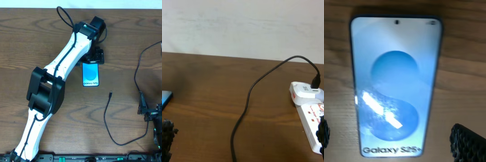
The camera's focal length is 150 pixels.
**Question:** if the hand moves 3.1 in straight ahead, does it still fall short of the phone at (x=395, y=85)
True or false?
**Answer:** false

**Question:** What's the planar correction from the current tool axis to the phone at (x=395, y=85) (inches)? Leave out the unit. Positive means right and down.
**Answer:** +0.2, -0.3

